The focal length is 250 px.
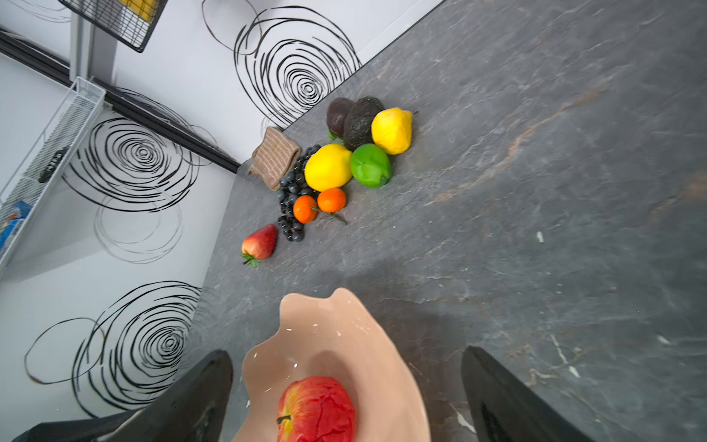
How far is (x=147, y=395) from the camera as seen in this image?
2.034 feet

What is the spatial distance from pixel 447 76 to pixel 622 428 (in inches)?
13.85

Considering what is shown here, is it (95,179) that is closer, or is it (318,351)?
(318,351)

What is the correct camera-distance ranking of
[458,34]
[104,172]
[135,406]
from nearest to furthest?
[458,34] < [135,406] < [104,172]

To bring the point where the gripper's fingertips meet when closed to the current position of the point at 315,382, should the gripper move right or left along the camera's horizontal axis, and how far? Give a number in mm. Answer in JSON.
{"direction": "left", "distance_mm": 28}

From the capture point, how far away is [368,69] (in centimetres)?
48.1

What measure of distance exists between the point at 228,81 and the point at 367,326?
0.672m

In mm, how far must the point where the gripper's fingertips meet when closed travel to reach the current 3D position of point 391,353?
122

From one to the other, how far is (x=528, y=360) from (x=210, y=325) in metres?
0.611

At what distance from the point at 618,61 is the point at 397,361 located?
295 mm

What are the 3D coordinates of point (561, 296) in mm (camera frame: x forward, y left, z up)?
(181, -159, -53)

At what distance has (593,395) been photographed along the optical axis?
0.155 metres

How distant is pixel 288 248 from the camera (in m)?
0.461

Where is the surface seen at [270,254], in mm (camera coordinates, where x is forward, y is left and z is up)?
(486, 148, -65)

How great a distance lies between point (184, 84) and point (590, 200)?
2.780 feet

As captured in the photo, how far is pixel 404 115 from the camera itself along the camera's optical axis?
1.020ft

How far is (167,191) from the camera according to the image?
2.451 feet

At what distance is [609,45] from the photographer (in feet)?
0.704

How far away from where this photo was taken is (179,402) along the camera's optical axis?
68 mm

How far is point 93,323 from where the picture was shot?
0.580 meters

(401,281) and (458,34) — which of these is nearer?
(401,281)

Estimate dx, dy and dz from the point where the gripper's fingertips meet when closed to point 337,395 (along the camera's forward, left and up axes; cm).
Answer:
(14.4, 0.7, -10.8)

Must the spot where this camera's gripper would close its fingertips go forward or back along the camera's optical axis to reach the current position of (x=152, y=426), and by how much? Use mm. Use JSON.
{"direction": "back", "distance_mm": 34}

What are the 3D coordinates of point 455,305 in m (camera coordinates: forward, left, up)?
(0.228, -0.102, -0.074)

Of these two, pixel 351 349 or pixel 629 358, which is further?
pixel 351 349

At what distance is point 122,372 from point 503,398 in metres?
0.844

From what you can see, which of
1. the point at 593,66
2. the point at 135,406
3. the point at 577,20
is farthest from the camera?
the point at 135,406
